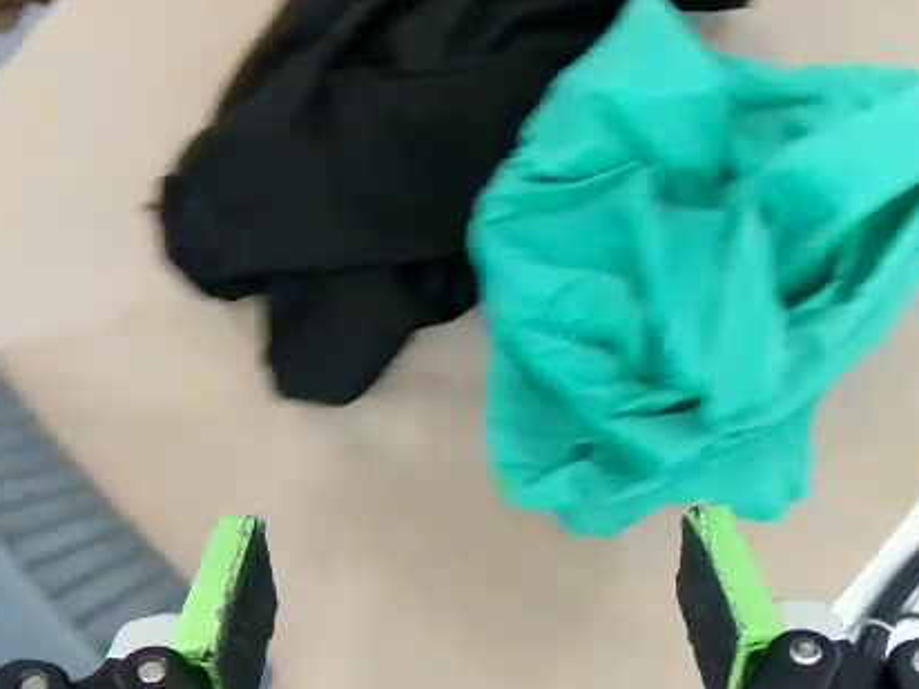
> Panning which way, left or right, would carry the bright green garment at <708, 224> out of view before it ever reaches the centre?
left
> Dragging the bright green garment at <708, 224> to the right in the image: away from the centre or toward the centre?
away from the centre
